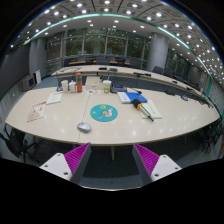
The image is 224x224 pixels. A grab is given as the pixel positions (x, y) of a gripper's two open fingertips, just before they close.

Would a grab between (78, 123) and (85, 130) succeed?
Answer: No

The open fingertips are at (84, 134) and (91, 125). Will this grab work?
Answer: Yes

